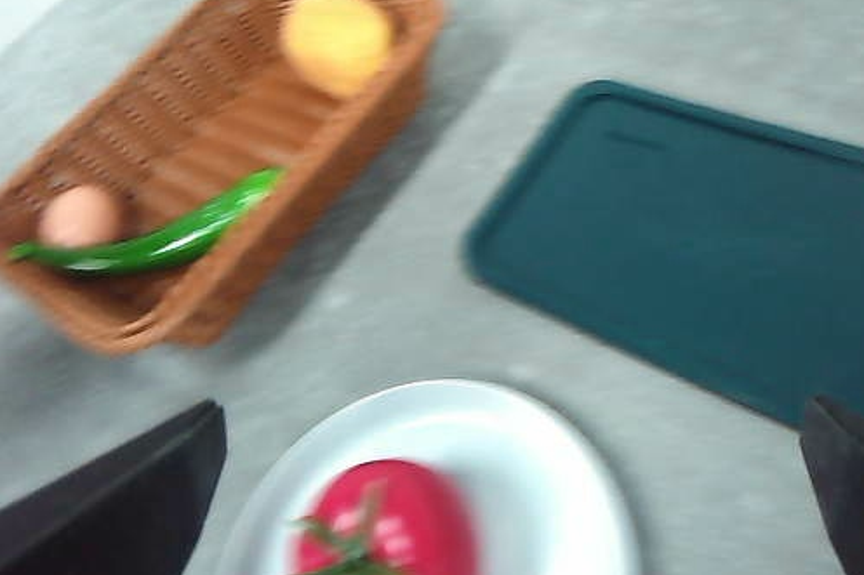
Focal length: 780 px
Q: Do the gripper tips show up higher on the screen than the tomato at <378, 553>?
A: Yes
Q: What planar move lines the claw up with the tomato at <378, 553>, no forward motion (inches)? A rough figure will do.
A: Left 2 inches, down 6 inches
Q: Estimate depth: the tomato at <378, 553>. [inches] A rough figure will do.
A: 12 inches
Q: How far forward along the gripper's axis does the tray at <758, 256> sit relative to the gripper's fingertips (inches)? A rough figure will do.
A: 11 inches
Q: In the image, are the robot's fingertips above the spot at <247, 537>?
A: Yes
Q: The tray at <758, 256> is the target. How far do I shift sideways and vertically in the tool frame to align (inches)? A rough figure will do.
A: Right 5 inches, down 3 inches
